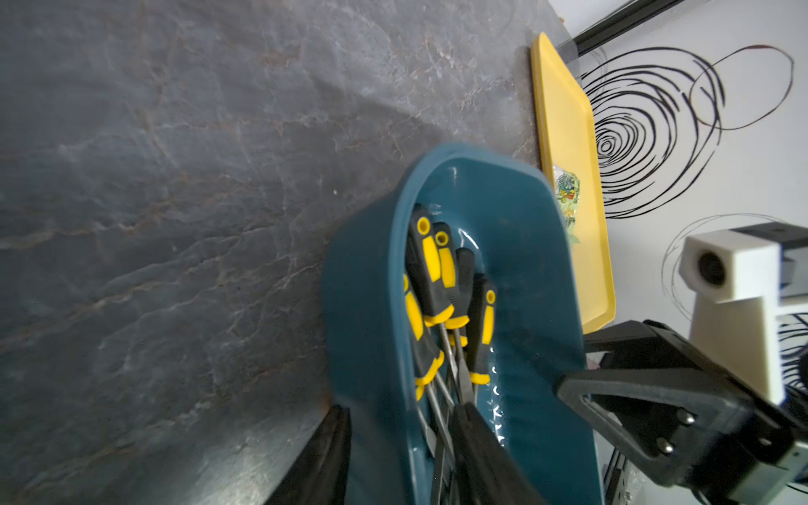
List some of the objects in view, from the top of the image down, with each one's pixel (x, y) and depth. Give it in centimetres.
- yellow tray: [564, 115], 44.1 cm
- small plastic packet: [567, 187], 38.4 cm
- black and yellow screwdriver: [423, 263], 14.2 cm
- black and yellow screwdriver: [450, 276], 16.7 cm
- black and yellow screwdriver: [482, 311], 18.2 cm
- black and yellow screwdriver: [427, 359], 14.0 cm

